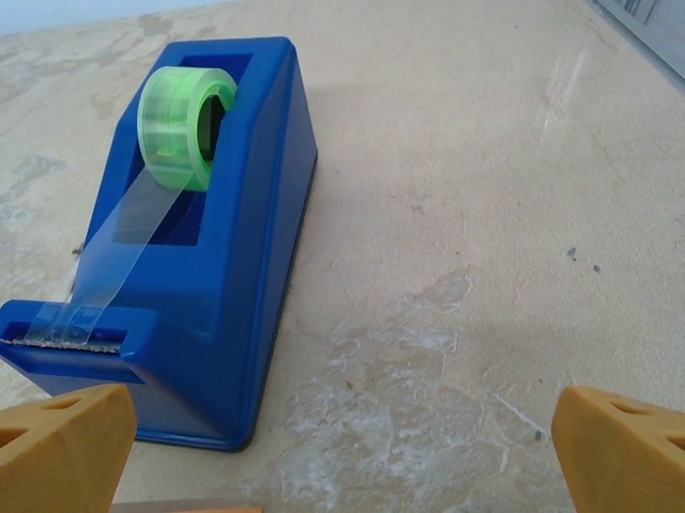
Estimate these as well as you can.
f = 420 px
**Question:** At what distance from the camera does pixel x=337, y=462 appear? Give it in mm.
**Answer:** 138 millimeters

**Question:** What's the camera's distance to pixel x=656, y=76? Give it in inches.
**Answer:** 9.9 inches

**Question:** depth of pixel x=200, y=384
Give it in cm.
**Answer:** 11.5 centimeters

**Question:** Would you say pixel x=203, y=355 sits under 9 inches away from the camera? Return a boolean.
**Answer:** true

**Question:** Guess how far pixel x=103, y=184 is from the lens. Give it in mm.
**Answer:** 142 millimeters

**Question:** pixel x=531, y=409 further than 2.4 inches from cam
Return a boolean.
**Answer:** true

